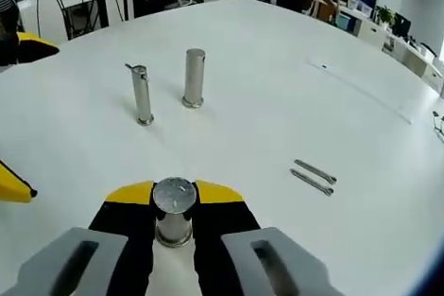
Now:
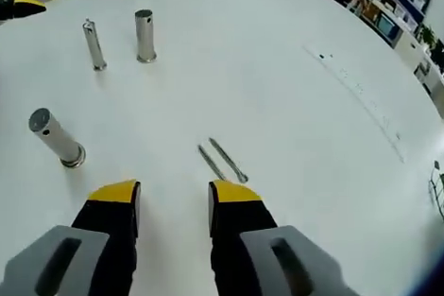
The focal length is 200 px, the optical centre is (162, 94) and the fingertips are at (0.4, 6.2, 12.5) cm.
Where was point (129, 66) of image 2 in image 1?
[180, 114]
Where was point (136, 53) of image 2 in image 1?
[182, 98]
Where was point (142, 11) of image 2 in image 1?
[192, 50]
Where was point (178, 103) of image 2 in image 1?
[250, 139]
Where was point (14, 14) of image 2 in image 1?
[18, 58]
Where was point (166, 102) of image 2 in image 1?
[239, 141]
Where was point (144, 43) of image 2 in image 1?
[194, 85]
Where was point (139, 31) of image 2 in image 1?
[190, 72]
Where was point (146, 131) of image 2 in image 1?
[240, 174]
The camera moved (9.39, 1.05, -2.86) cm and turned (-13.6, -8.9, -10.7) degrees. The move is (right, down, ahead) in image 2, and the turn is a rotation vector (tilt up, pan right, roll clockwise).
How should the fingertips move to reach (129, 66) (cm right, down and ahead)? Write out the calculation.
Same point in image 1: (180, 114)
Lens distortion: small
With the camera's turn undone = (180, 114) rotated by (13.6, 8.9, 10.7) degrees = (212, 72)
Disparity in x = 212 - 129 = 83 px
Pixels from centre = 212 - 162 = 50 px
Depth = (focal length * move right - pixels from centre * move ahead) / disparity = (200 * 9.39 - 50 * (-2.86)) / 83 = (1878 - (-143)) / 83 = 2021 / 83 = 24.3 cm
Right of the camera = (x - centre x) * depth / focal length = (129 - 162) * 24.3 / 200 = -4.0 cm
Down from the camera = (y - centre y) * depth / focal length = (66 - 94) * 24.3 / 200 = -3.4 cm
Offset = (right, down, depth) - fingertips = (-4.0, -3.4, 24.3) - (0.4, 6.2, 12.5) = (-4.4, -9.6, 11.8) cm
If I closed now, would that point be between the fingertips? no
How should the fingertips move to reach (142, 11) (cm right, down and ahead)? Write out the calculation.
Same point in image 1: (192, 50)
Lens distortion: small
With the camera's turn undone = (192, 50) rotated by (13.6, 8.9, 10.7) degrees = (242, 4)
Disparity in x = 242 - 142 = 100 px
Pixels from centre = 242 - 162 = 80 px
Depth = (focal length * move right - pixels from centre * move ahead) / disparity = (200 * 9.39 - 80 * (-2.86)) / 100 = (1878 - (-228.8)) / 100 = 2106.8 / 100 = 21.1 cm
Right of the camera ≈ -2.3 cm
Down from the camera ≈ -9.3 cm
Offset = (right, down, depth) - fingertips = (-2.3, -9.3, 21.1) - (0.4, 6.2, 12.5) = (-2.7, -15.5, 8.6) cm
If I closed now, would that point be between the fingertips? no
